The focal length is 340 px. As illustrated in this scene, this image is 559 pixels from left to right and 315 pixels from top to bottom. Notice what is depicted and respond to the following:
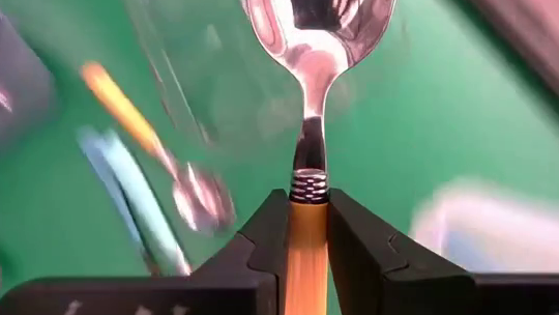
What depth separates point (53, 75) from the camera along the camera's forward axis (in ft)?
1.020

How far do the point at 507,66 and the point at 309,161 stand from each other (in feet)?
1.140

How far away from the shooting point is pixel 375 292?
6.6 cm

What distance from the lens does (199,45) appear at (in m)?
0.326

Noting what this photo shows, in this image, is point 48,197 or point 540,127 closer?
point 48,197

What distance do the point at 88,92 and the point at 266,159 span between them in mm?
175

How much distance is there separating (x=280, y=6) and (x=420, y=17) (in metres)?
0.318

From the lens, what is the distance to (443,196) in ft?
0.998

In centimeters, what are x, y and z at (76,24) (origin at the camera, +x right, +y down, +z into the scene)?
(-19.8, -12.9, 32.5)

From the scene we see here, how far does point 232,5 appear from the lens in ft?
1.114

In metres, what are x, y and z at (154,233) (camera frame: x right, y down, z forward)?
(-0.100, 0.061, 0.273)

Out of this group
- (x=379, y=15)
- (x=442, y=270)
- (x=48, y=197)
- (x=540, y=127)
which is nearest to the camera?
(x=442, y=270)

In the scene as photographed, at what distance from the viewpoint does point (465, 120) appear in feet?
1.064

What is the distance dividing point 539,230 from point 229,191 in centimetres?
28.1

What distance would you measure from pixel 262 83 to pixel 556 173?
29.3 centimetres

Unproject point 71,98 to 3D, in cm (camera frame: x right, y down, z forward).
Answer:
(-18.9, -5.3, 30.6)

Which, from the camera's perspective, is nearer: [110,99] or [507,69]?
[110,99]

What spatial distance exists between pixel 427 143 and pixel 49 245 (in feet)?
1.115

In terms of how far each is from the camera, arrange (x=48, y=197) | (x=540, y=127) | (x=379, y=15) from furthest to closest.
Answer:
(x=540, y=127) → (x=48, y=197) → (x=379, y=15)

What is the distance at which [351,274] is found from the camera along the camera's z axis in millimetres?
80

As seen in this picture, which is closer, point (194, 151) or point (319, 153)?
point (319, 153)

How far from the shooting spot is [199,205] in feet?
0.943

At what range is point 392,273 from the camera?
2.38 inches
